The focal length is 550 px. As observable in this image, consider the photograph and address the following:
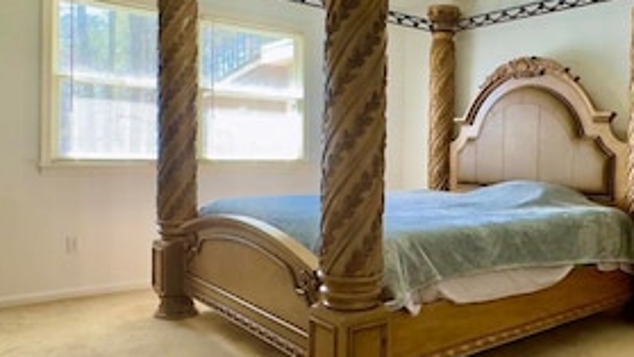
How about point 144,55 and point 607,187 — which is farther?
point 144,55

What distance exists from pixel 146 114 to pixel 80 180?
662mm

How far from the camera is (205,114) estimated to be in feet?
15.8

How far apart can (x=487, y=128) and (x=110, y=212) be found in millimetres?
2995

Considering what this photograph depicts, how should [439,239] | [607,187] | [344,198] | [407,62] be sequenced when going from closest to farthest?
[344,198]
[439,239]
[607,187]
[407,62]

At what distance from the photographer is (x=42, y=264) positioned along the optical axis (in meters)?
4.20

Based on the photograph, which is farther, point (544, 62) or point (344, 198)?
point (544, 62)

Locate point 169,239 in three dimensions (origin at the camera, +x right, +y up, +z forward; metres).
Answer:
(-0.86, -0.38, 3.68)

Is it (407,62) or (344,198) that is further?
(407,62)

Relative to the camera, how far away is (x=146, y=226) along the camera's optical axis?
4570 millimetres

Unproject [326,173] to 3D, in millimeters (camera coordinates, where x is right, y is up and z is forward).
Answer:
(58, 18, 2121)

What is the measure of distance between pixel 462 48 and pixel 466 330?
3.22 metres

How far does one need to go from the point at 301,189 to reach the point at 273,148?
1.48ft

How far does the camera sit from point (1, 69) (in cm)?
408

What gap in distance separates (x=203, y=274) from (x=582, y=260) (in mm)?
2199

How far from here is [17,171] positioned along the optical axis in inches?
163

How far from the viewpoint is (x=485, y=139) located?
4508mm

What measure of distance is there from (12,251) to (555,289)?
350 centimetres

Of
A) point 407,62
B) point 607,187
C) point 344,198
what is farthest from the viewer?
point 407,62

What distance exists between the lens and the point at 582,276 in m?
2.96

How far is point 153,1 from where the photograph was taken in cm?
449

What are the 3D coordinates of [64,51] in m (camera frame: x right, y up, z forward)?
(-1.69, 0.90, 4.26)

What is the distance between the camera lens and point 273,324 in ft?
8.84
